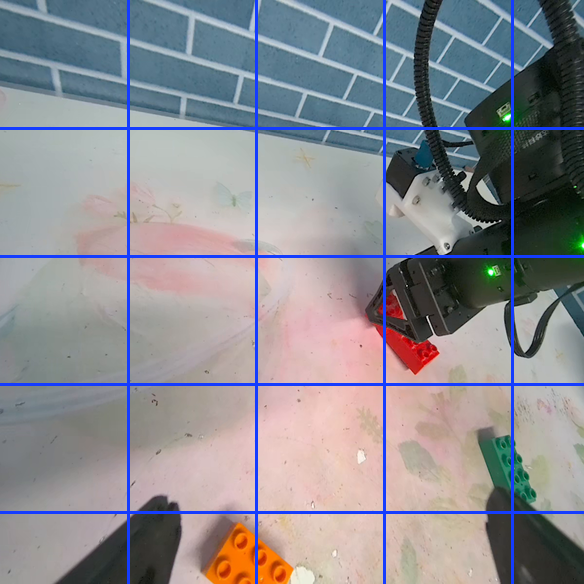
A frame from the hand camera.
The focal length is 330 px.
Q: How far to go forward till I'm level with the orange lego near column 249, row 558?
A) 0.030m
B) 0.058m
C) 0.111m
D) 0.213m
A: B)
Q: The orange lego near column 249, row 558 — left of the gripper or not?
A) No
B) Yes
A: B)
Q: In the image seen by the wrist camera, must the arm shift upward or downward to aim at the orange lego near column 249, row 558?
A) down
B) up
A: A)
